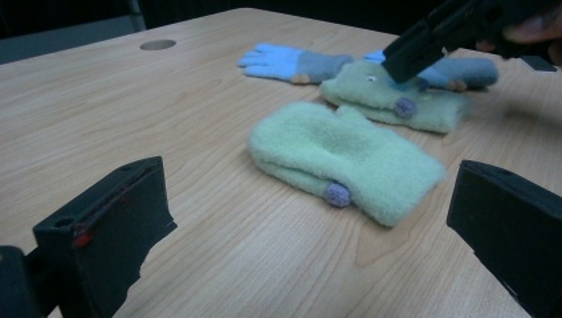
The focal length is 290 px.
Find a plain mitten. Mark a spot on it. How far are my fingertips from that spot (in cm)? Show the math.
Where the fingertips would meet: at (305, 178), depth ~ 11.4 cm
Plain mitten: at (345, 159), depth ~ 17.5 cm
Ahead = object depth - fingertip depth = 17.5 - 11.4 = 6.1 cm
Right of the fingertips ~ 2.9 cm
Down from the fingertips ~ -0.7 cm
Straight-line distance = sqrt(ahead**2 + right**2 + down**2) = sqrt(6.1**2 + 2.9**2 + (-0.7)**2) = 6.8 cm
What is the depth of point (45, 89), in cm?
30.0
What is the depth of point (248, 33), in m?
0.443
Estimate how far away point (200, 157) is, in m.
0.207
